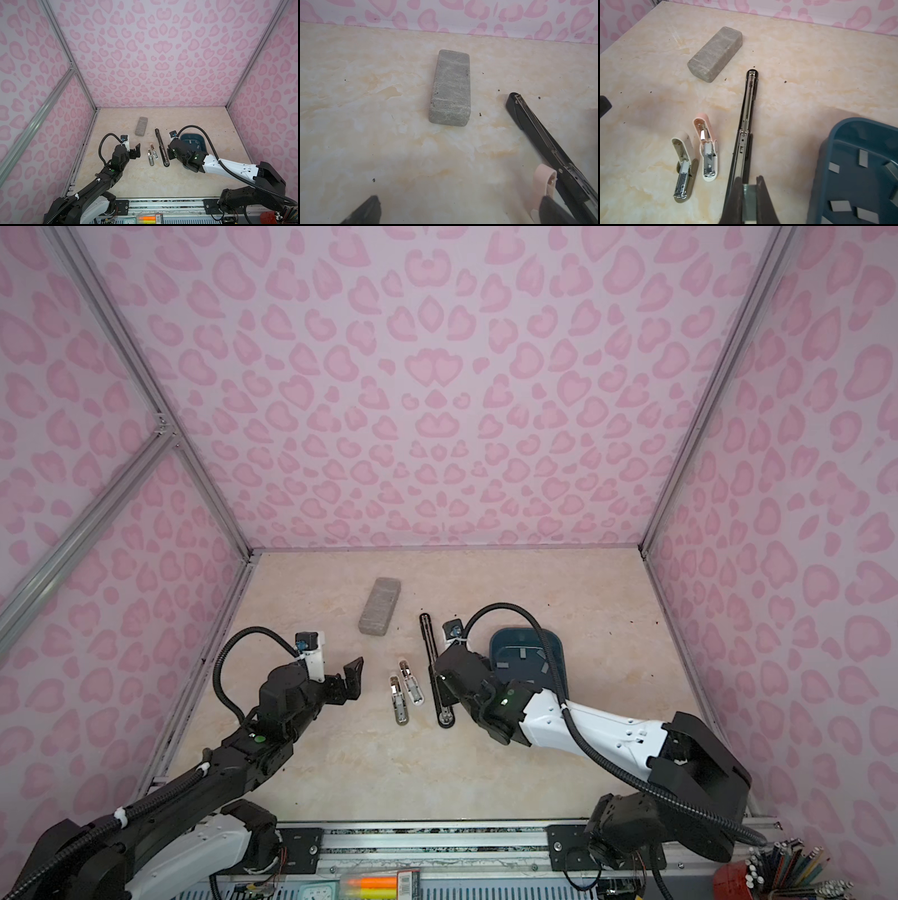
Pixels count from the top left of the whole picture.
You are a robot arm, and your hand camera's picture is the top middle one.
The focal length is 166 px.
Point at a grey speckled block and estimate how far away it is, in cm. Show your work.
Position in the image: (450, 88)
Opposite edges: (432, 85), (470, 91)
Size in the image = √((470 − 432)² + (91 − 85)²) = 38 px
Real size ≈ 6.5 cm
Distance from the camera = focal length × real size / size in the image = 166 × 6.5 / 38 = 28.4 cm
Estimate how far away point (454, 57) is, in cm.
34.0
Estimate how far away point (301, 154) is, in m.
0.22
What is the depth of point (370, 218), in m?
0.08
